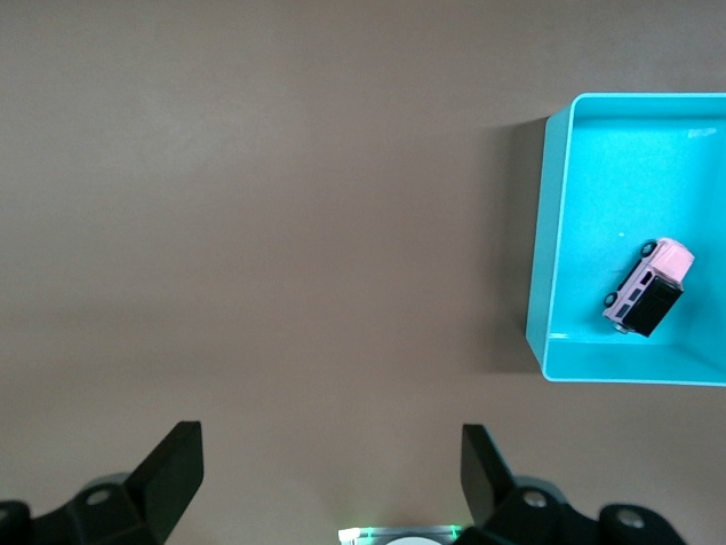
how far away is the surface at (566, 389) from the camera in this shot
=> 630 millimetres
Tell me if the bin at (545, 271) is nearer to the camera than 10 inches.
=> nope
